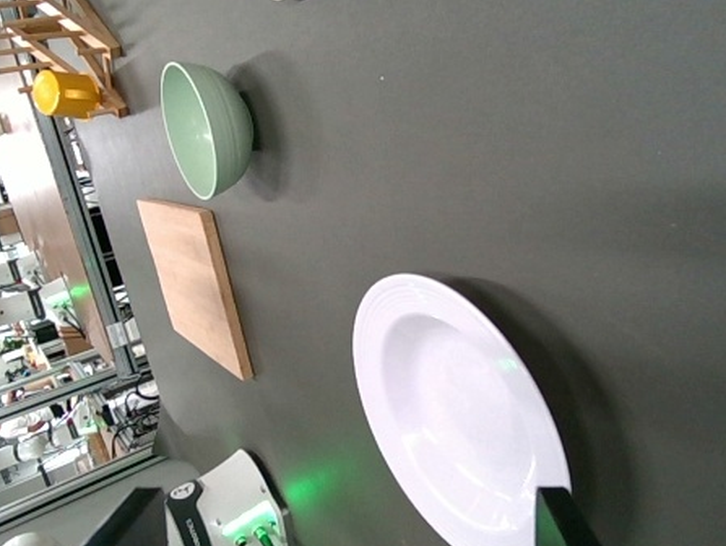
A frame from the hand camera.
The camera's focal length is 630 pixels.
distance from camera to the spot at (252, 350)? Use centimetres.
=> 83.5 cm
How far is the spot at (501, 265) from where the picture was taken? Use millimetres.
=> 384 mm
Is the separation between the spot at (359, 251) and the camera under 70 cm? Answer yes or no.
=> yes
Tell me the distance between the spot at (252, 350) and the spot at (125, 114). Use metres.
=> 0.447 m
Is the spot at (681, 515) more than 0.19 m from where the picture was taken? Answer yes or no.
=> yes
